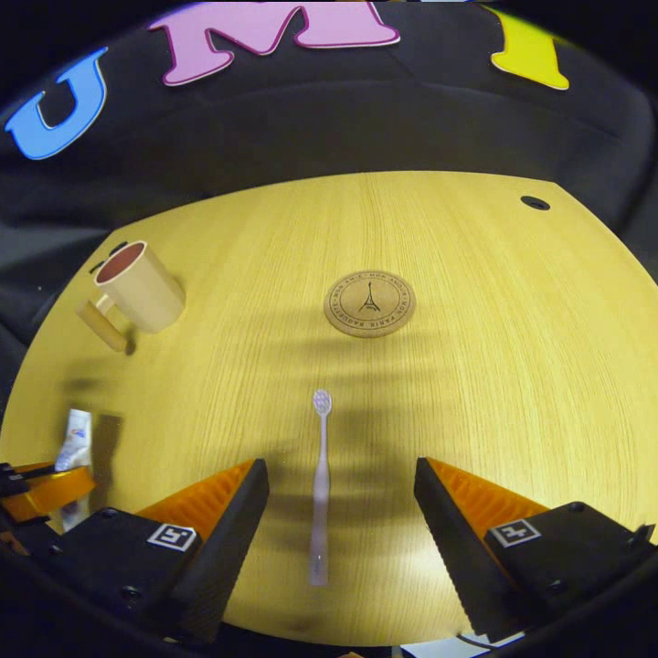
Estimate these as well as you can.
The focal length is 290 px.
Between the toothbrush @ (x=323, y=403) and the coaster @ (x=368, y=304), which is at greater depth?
The coaster.

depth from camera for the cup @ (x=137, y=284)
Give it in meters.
It's about 0.259 meters away.

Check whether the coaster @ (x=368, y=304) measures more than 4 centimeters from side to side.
Yes.

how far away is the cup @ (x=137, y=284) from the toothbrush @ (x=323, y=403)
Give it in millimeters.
The distance is about 235 millimeters.

